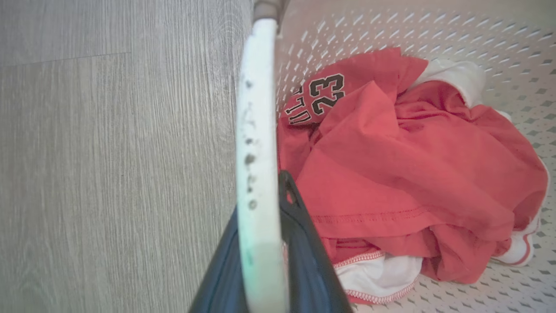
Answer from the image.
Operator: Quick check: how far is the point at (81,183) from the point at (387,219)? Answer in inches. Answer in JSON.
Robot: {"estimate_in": 11.0}
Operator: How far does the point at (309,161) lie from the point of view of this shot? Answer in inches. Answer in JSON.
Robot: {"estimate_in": 6.3}
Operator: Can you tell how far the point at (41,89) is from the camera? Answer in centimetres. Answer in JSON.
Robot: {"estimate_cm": 21.1}
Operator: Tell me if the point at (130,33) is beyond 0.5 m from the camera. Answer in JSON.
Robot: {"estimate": false}
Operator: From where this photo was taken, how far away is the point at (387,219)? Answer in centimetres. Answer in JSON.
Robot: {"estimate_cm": 15.5}
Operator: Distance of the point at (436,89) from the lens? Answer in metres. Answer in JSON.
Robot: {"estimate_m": 0.191}
